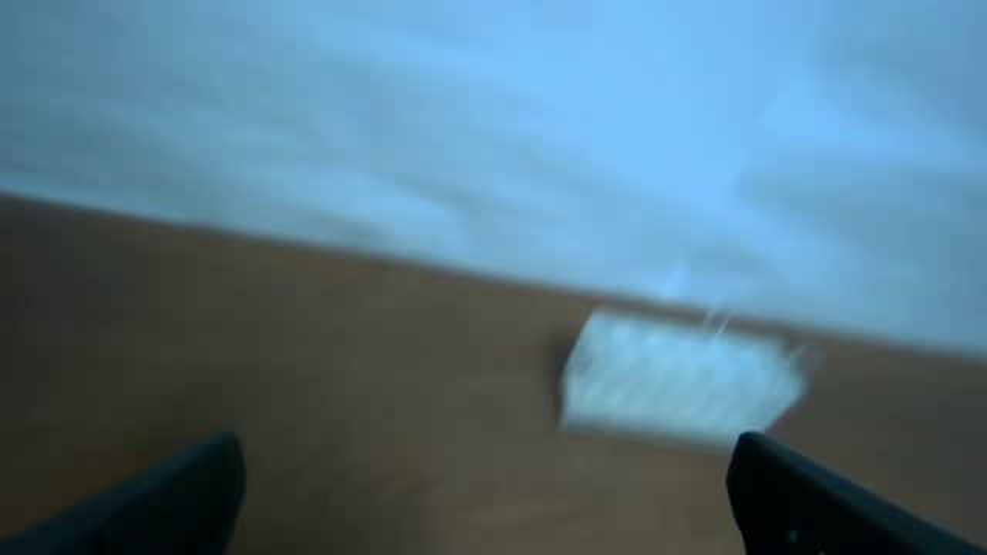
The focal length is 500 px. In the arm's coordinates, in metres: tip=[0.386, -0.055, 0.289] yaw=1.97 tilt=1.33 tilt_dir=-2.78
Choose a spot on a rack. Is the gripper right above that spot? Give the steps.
Rack: at (679, 380)
Going straight down, the gripper lands: below the image
Offset right in the image: about 0.191 m
Offset up in the image: about 0.211 m
Image right, in the arm's axes = (cos(yaw), sin(yaw)) = (cos(1.97), sin(1.97)) = (-0.389, 0.921)
Image up, in the arm's axes = (-sin(yaw), cos(yaw)) = (-0.921, -0.389)
Move = offset right * image right + offset up * image up = 0.191 * (-0.389, 0.921) + 0.211 * (-0.921, -0.389) = (-0.269, 0.094) m
New position = tip + move = (0.386, -0.055) + (-0.269, 0.094) = (0.117, 0.039) m
Distance to move = sqrt((-0.269)^2 + 0.094^2) = 0.285 m
Lined up (within 0.02 m)? 0.285 >= 0.02, so no
